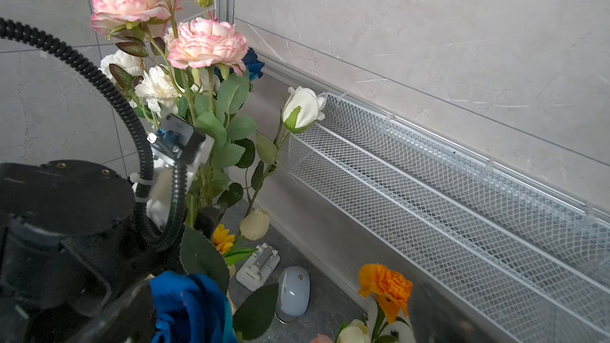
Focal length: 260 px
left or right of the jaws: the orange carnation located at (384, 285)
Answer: Right
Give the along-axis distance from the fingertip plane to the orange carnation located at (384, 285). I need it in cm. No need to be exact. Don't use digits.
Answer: Thirteen centimetres
